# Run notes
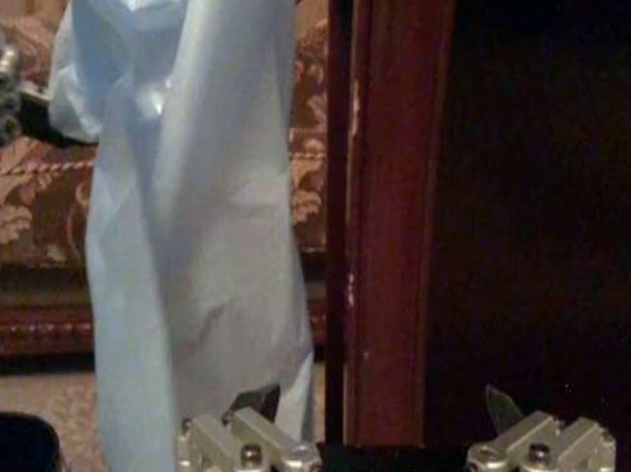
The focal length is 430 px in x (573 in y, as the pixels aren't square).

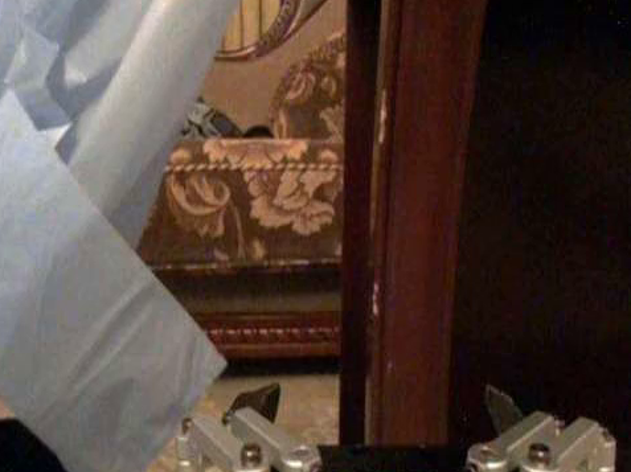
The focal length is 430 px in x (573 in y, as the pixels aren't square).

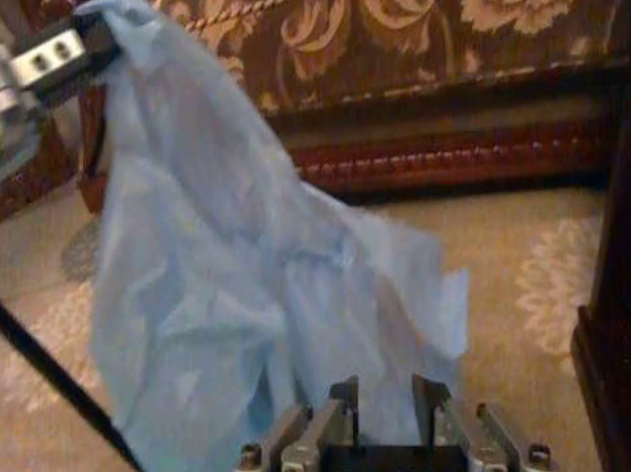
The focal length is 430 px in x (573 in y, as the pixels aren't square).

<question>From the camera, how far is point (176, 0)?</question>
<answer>34.9 in</answer>
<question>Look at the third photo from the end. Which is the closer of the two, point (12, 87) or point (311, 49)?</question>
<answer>Point (12, 87)</answer>
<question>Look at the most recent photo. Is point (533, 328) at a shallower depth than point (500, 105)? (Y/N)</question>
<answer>Y</answer>
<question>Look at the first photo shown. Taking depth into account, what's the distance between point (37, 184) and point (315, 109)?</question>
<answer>33.8 in</answer>
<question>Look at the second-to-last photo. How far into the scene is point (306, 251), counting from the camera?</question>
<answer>38.2 in</answer>
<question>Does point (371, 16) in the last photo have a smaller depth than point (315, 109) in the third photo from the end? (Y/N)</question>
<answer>Y</answer>
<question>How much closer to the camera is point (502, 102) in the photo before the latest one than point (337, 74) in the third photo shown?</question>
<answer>8.1 in</answer>
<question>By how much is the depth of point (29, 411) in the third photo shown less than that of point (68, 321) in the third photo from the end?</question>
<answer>8.1 in</answer>
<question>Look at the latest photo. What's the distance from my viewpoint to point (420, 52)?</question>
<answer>30.6 in</answer>
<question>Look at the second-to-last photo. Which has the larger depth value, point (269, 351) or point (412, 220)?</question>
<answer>Point (269, 351)</answer>
